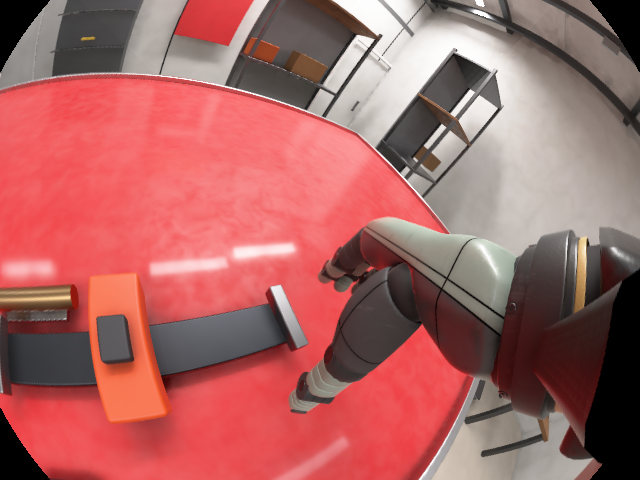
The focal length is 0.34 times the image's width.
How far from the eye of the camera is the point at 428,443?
0.798 feet

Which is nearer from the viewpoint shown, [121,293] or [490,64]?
[121,293]

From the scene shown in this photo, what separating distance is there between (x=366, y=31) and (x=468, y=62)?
3.565 ft

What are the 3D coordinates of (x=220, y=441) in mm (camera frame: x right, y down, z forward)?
(-110, 222, 148)

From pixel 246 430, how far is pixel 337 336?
0.676 ft

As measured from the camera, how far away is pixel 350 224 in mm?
583

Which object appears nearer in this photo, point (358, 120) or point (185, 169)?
point (185, 169)

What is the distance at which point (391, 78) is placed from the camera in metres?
3.089

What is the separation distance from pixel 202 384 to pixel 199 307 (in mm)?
101

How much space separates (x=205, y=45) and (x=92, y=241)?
3.124 m

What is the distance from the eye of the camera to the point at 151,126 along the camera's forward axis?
40.9 cm

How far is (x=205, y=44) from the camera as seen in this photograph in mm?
1692

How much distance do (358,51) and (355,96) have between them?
2.512 feet

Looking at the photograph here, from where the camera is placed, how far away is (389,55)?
9.382 ft

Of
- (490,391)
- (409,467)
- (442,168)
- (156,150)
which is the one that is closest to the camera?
(409,467)

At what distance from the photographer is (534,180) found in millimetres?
1715

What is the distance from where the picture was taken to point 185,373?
17.9 cm

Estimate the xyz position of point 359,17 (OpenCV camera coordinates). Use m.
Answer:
(0.616, -3.470, 2.076)

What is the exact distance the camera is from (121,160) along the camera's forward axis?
298mm

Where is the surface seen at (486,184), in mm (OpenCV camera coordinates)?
(2226, -742, 2249)

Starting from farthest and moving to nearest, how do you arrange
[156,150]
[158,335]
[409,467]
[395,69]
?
[395,69] → [156,150] → [409,467] → [158,335]

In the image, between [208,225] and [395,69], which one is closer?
[208,225]

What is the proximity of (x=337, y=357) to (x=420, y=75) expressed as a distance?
13.779ft
